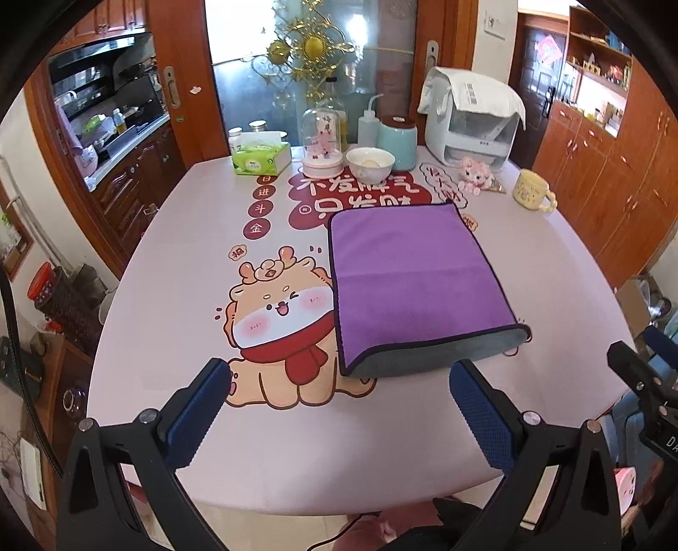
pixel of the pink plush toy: x=475, y=175
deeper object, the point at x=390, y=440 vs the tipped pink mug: Not in the image.
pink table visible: 1.
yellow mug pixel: x=532, y=191
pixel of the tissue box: x=261, y=159
